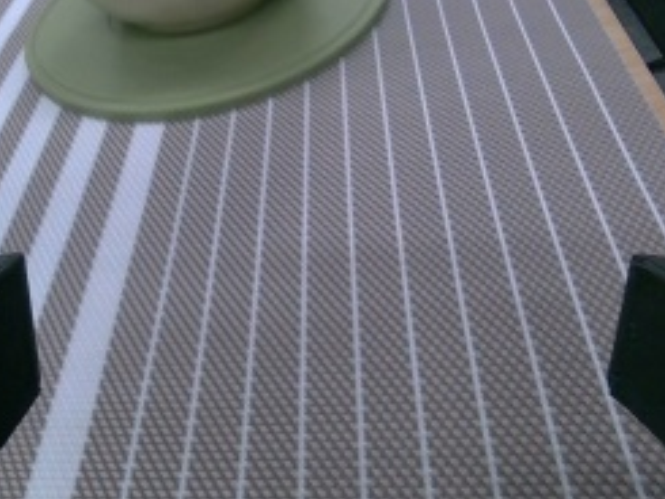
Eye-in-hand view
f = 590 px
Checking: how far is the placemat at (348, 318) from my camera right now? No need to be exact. About 0.15 m.
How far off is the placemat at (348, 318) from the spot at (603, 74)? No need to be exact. About 0.12 m.
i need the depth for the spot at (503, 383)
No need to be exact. About 0.13 m.
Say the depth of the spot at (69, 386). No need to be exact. About 0.14 m.
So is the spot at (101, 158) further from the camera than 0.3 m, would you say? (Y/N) N.
